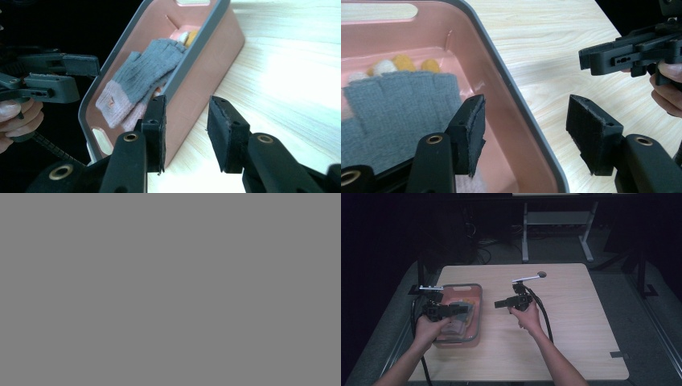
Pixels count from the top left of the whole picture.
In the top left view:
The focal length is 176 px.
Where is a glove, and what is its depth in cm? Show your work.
Location: (141, 75)
Endpoints: (107, 123), (167, 39)
Size in pixels = sqrt((167 - 107)^2 + (123 - 39)^2) = 103 px
True size: about 16.0 cm
Depth = focal length * true size / size in pixels = 176 * 16.0 / 103 = 27.3 cm
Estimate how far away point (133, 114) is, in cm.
25.3
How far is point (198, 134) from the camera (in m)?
0.243
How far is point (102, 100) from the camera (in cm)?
28.2
